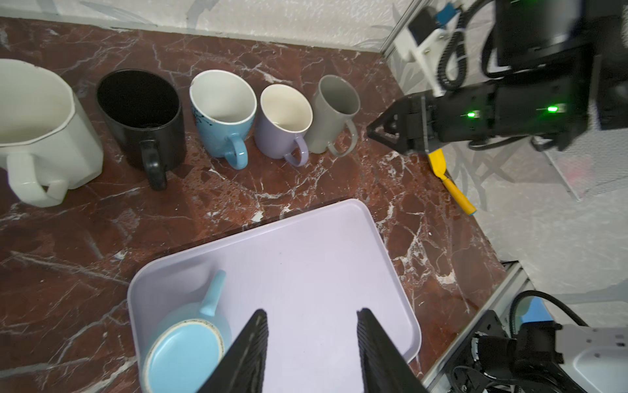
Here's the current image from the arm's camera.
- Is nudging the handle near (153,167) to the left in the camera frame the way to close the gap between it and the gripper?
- no
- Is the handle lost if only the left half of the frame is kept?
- no
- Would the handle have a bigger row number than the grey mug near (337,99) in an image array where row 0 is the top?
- yes
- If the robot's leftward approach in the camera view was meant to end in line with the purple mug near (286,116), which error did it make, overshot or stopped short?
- stopped short
